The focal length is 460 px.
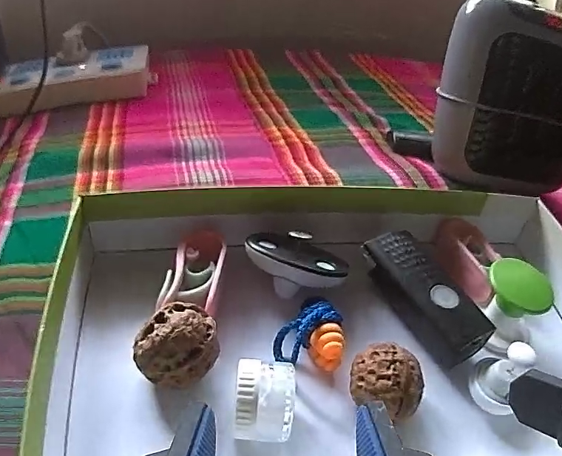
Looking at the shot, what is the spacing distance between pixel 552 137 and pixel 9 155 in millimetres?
372

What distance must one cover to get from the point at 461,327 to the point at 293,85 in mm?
299

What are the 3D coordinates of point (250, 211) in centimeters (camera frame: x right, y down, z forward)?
(-1.4, -0.8, 20.7)

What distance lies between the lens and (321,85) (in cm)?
41.6

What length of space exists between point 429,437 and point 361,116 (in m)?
0.27

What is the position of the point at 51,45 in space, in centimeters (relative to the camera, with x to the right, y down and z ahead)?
(-26.1, -22.0, 45.1)

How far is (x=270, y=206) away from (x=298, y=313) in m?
0.05

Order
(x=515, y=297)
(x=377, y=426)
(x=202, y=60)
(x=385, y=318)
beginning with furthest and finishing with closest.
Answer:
(x=202, y=60), (x=385, y=318), (x=515, y=297), (x=377, y=426)

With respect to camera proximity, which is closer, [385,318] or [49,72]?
[385,318]

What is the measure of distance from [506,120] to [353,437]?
215 millimetres

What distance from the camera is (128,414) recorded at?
0.15 m

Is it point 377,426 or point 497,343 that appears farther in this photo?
point 497,343

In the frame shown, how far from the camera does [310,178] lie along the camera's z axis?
27.7 centimetres

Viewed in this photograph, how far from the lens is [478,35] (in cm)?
23.6

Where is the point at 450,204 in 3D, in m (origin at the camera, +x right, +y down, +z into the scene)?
(0.087, -0.014, 0.225)

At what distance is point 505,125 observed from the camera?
260 millimetres

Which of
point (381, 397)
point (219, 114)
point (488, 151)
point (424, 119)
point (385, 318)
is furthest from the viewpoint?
point (424, 119)

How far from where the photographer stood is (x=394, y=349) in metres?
0.15

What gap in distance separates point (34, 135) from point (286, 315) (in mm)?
247

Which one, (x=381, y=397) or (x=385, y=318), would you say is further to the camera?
(x=385, y=318)

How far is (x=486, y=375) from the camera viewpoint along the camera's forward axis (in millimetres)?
159

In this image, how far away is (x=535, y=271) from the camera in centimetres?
18.6

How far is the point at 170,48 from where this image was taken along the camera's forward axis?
1.558 ft
